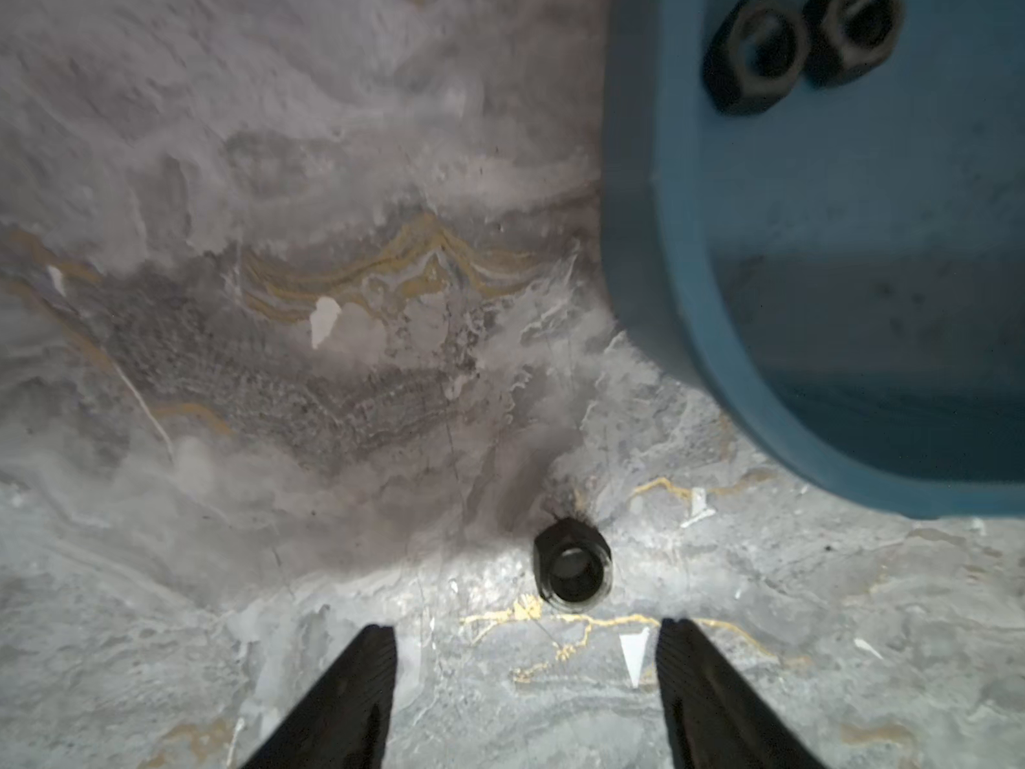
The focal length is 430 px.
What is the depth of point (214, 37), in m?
0.103
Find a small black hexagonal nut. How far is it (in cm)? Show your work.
Location: (760, 45)
Endpoints: (712, 38), (799, 76)
Span in the image = √((799 - 712)² + (76 - 38)²) = 95 px
Actual span ≈ 2.3 cm
Depth = focal length × actual span / span in the image = 430 × 2.3 / 95 = 10.4 cm
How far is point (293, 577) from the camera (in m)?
0.120
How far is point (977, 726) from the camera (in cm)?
15.8
